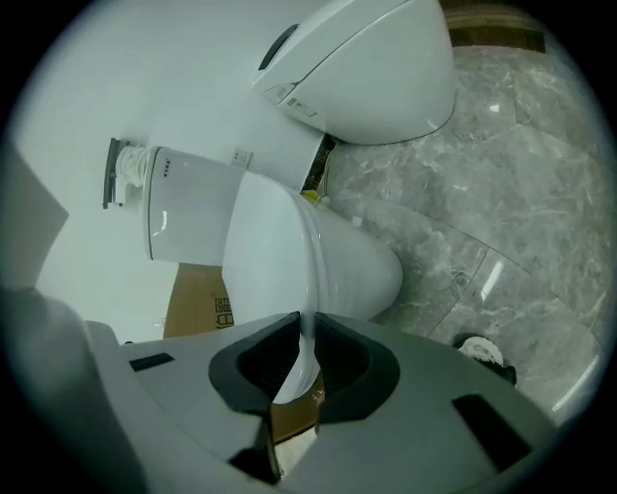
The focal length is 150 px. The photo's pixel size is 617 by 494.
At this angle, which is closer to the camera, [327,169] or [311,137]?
[311,137]

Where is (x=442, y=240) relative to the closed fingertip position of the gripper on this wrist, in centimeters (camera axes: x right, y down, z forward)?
(38.3, -6.2, 21.7)

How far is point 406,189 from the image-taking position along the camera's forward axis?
16.68 inches

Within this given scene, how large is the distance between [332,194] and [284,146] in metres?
0.34

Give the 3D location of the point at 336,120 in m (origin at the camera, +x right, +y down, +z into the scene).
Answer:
(0.099, -0.441, 0.421)

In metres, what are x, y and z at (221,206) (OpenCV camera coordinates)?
(-0.264, -0.112, 0.392)

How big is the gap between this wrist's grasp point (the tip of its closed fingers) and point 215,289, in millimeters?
675

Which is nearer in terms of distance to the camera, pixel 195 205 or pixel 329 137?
pixel 195 205

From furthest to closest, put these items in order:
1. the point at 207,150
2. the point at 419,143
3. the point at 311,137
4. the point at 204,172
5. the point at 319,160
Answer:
the point at 319,160, the point at 311,137, the point at 207,150, the point at 419,143, the point at 204,172

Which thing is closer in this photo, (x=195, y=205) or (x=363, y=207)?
(x=195, y=205)

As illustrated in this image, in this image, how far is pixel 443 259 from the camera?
316mm

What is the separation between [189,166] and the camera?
298mm

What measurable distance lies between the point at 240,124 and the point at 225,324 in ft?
2.73

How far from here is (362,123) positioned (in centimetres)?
39.8

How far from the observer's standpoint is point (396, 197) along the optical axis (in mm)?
452

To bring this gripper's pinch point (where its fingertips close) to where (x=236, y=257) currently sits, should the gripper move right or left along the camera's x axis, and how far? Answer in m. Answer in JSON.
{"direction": "left", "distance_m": 0.151}

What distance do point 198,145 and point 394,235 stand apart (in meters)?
0.86

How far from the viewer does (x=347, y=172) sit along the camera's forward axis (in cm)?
65.5

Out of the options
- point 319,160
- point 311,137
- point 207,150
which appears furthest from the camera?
point 319,160

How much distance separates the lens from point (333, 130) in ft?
1.73

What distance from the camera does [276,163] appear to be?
66.4 cm

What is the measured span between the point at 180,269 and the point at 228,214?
0.49 meters

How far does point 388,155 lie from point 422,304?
1.788 feet

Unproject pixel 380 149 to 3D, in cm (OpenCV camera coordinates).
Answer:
(29.9, -39.9, 51.2)

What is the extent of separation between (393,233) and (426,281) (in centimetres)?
18.6

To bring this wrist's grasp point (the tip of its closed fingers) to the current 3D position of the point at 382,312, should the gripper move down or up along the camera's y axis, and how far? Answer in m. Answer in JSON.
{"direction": "down", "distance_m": 0.175}

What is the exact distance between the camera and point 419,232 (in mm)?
381
